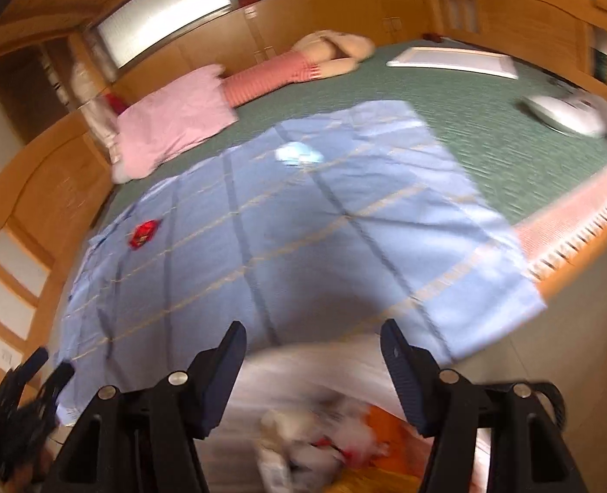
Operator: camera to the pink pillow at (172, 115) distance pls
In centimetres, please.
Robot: 87.2
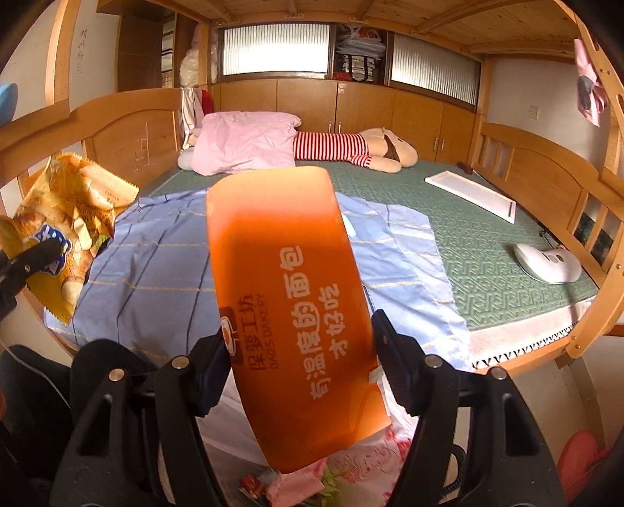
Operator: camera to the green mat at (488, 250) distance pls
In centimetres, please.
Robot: 60.3
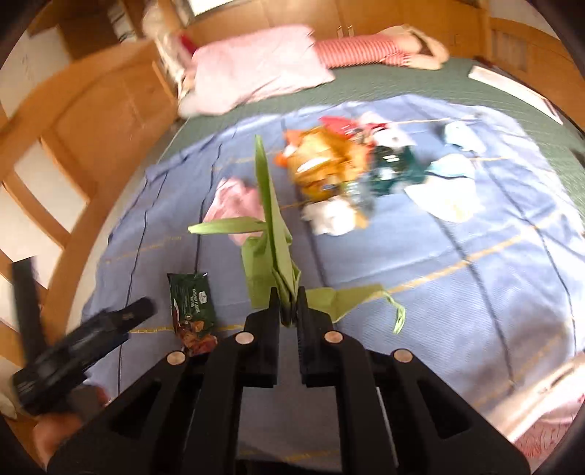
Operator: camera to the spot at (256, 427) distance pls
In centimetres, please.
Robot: 16.3
